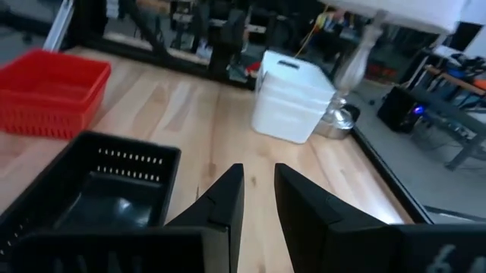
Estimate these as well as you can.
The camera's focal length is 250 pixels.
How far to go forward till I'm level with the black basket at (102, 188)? around 143 millimeters
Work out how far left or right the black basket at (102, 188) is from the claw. left: 166 millimeters
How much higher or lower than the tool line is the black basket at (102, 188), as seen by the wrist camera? down: 96 millimeters
